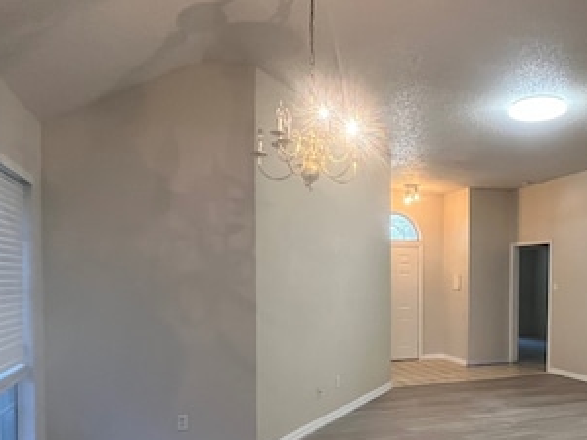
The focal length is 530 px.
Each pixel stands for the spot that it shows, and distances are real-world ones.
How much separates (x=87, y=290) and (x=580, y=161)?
545 cm

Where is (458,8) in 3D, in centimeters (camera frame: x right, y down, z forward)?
(87, -107, 277)

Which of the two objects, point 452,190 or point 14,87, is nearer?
point 14,87

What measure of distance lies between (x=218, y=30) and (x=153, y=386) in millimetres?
2302

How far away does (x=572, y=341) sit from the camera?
6590 mm

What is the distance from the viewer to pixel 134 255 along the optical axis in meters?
3.79

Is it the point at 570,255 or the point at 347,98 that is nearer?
the point at 347,98

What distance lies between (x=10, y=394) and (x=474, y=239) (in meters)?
6.31

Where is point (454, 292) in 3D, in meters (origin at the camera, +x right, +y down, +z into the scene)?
(2.65, 1.18, 8.15)

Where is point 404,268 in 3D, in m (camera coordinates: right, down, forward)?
(1.84, 0.81, 8.37)

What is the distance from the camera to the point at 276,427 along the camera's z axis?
13.3ft

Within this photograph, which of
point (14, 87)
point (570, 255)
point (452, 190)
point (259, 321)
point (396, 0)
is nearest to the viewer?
point (396, 0)

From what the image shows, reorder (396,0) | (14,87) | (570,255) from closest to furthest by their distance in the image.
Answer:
(396,0) < (14,87) < (570,255)

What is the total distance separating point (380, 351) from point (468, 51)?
151 inches

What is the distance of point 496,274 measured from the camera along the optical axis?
7869 mm

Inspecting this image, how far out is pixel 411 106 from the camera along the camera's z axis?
4357mm

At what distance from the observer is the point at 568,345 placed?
6.67m

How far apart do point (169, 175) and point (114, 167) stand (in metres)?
0.33

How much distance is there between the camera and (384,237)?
6.14m

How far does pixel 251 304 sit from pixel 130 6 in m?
1.95

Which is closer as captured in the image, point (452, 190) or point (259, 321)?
point (259, 321)

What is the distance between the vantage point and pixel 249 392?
381cm

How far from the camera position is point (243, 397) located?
12.5ft
